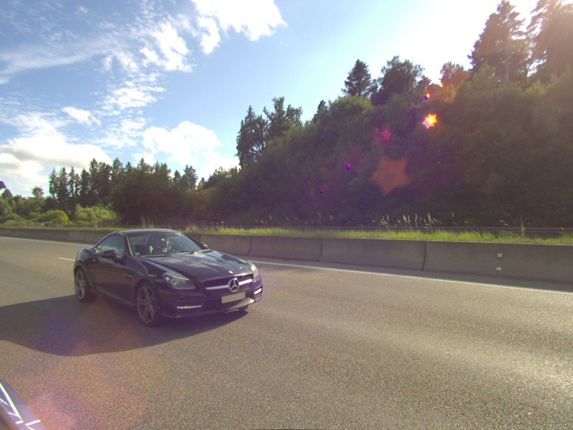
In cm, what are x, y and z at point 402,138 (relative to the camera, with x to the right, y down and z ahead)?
(1075, -688, 3302)

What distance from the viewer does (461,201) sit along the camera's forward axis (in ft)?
101

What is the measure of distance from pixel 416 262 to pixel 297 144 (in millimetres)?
32047

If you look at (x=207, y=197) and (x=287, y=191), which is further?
(x=207, y=197)

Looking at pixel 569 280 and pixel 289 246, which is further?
pixel 289 246

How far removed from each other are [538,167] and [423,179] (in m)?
8.37

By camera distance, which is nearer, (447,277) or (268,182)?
(447,277)

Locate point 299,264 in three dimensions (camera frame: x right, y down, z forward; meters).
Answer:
(0.41, 1.54, 11.34)

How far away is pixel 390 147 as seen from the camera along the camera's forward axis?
3330 cm

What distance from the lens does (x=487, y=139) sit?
27.3 m

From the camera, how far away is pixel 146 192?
71.7 metres

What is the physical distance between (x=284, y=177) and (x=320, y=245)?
28759 millimetres

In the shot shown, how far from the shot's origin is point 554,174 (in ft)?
83.7

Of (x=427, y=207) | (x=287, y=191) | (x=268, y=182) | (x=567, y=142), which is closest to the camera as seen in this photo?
(x=567, y=142)

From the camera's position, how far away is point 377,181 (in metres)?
35.4

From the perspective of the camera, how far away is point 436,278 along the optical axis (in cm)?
830

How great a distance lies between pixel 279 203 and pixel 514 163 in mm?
24133

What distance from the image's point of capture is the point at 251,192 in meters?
49.8

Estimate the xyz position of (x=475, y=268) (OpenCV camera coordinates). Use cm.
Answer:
(468, 128, 882)

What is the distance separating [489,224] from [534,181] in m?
4.29

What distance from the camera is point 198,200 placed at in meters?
56.9

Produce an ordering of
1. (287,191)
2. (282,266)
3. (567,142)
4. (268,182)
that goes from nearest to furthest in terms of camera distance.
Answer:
1. (282,266)
2. (567,142)
3. (287,191)
4. (268,182)

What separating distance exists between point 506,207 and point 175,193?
51800 millimetres
